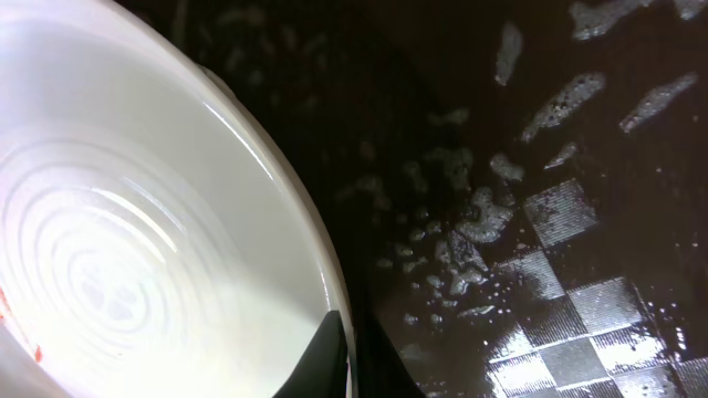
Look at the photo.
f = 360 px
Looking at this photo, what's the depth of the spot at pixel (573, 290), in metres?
0.081 m

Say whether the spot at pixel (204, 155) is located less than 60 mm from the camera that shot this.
No

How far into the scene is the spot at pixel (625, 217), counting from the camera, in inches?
2.9 in

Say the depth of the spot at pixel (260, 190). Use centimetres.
8.9 cm

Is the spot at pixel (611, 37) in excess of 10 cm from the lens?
No

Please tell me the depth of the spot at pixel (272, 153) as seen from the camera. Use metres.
0.087 m

